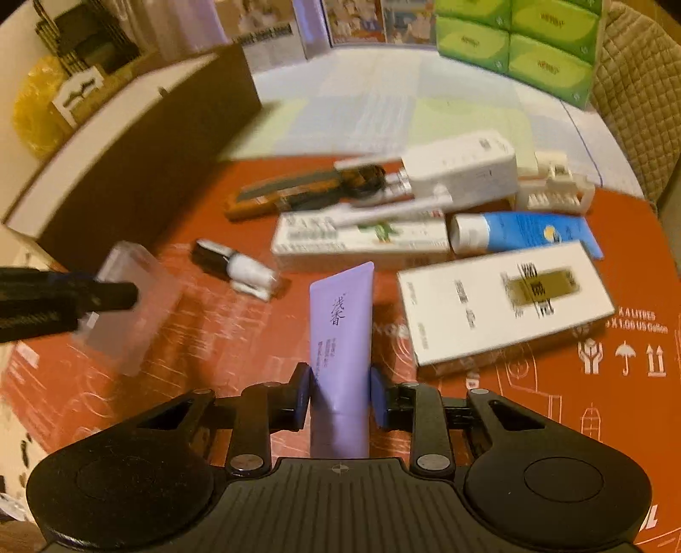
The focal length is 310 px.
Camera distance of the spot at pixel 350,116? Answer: I'd estimate 35.3cm.
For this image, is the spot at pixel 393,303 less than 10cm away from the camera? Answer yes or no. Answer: No
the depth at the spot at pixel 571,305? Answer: Depth: 15.8cm.
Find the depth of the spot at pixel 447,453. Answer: The camera is 6.0cm from the spot at pixel 447,453.
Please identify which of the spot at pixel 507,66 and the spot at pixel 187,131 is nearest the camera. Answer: Closer: the spot at pixel 187,131
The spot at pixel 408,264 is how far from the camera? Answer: Somewhere near 22.5cm.
